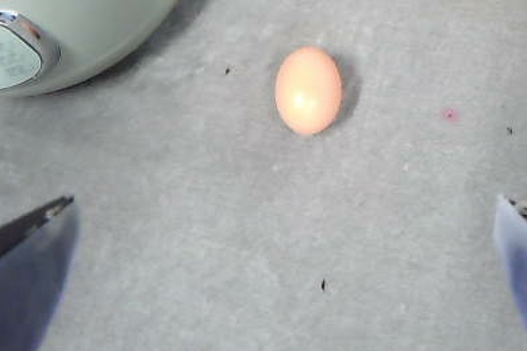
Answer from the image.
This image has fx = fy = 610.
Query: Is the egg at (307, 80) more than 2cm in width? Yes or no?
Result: yes
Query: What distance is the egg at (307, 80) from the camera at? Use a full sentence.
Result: The egg at (307, 80) appears at a camera distance of 37.5cm.
